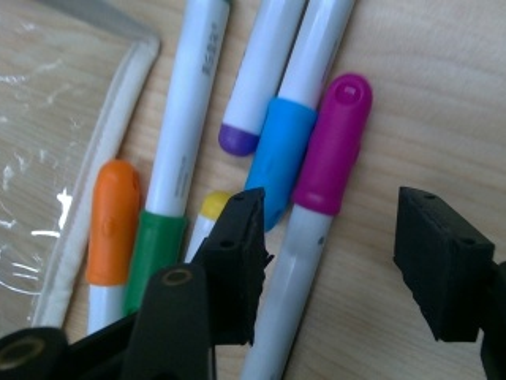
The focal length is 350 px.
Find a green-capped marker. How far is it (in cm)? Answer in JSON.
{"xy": [157, 238], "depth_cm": 12.6}
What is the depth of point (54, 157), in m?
0.148
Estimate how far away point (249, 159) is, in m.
0.133
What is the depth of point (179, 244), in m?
0.133
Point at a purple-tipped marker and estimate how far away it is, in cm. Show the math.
Location: (255, 78)
Edge pixels: (241, 68), (278, 80)
Size in the image = √((278 − 241)² + (80 − 68)²) = 39 px
Physical size ≈ 1.4 cm
Distance from the camera = focal length × physical size / size in the image = 350 × 1.4 / 39 = 12.6 cm
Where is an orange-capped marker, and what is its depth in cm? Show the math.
Location: (113, 220)
Edge pixels: (90, 245), (132, 249)
Size in the image = √((132 − 90)² + (249 − 245)²) = 42 px
Physical size ≈ 1.6 cm
Distance from the camera = focal length × physical size / size in the image = 350 × 1.6 / 42 = 13.3 cm
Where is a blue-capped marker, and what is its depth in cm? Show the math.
Location: (283, 149)
Edge pixels: (271, 102), (316, 117)
Size in the image = √((316 − 271)² + (117 − 102)²) = 47 px
Physical size ≈ 1.6 cm
Distance from the camera = focal length × physical size / size in the image = 350 × 1.6 / 47 = 11.9 cm
